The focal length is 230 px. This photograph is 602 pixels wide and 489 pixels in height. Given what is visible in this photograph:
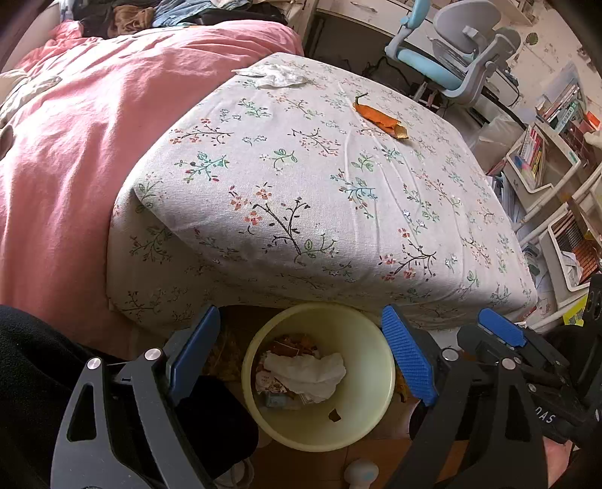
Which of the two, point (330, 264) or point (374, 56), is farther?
point (374, 56)

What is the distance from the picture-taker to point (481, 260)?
199 millimetres

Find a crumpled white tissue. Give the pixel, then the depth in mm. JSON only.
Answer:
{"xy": [305, 371], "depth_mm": 408}

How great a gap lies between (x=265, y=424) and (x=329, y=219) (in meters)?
0.250

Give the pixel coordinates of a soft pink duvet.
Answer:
(75,151)

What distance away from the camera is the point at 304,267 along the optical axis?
176mm

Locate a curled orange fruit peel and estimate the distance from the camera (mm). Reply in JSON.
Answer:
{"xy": [380, 117], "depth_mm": 287}

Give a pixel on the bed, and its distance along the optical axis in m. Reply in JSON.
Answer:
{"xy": [286, 181], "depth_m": 0.179}

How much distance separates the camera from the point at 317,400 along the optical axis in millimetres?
388

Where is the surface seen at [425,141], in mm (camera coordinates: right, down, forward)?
(217, -179, 329)

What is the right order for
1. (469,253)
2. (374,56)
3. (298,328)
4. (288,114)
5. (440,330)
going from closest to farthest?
1. (469,253)
2. (288,114)
3. (440,330)
4. (298,328)
5. (374,56)

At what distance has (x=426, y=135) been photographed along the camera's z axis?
34.8cm

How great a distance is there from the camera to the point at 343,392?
1.246 ft

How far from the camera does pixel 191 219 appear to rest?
15.6 cm

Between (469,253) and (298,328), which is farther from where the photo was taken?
(298,328)

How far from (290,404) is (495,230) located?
1.622 ft

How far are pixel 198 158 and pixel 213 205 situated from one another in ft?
0.168

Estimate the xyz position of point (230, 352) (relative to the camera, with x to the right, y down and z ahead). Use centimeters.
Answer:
(-13.8, 21.4, 41.3)

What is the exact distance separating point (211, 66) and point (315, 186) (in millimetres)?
277

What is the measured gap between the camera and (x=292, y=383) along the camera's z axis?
1.286 feet

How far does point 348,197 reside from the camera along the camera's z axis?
18.8cm
